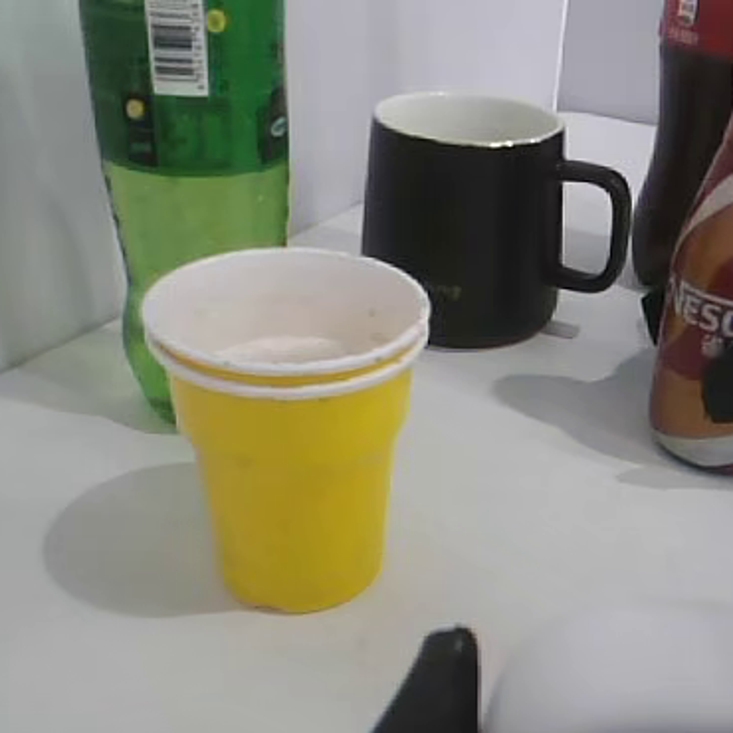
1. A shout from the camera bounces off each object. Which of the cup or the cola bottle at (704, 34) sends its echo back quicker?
The cup
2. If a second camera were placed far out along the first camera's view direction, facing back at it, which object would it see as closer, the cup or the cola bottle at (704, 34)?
The cola bottle
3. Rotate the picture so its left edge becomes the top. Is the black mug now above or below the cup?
Below
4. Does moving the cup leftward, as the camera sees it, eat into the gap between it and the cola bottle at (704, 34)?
No
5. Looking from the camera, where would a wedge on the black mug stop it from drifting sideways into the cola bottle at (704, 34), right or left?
Right
